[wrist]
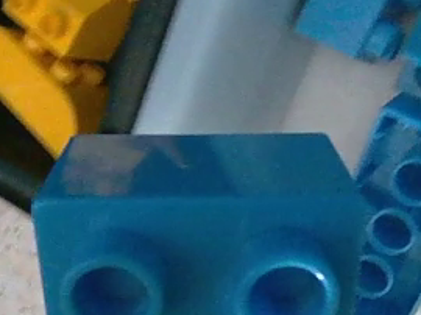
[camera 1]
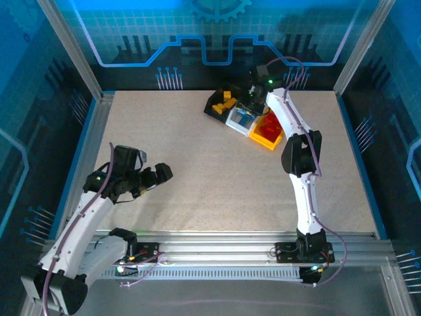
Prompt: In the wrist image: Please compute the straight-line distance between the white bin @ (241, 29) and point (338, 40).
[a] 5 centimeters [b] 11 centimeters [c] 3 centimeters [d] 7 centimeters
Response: c

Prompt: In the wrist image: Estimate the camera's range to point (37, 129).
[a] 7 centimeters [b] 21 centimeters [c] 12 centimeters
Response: b

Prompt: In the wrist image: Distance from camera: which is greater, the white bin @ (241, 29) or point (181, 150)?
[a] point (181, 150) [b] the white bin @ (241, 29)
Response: b

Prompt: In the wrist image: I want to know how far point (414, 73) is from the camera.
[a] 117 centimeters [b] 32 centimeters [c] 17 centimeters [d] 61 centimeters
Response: c

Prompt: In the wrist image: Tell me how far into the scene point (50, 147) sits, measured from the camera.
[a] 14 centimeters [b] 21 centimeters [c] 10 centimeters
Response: b

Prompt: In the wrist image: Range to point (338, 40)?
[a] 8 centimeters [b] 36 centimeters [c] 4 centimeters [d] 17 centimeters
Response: d

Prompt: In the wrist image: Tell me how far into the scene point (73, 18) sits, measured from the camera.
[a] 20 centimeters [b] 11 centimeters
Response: a

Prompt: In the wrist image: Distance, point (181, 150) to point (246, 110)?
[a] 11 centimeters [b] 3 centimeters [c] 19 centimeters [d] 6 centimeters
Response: a

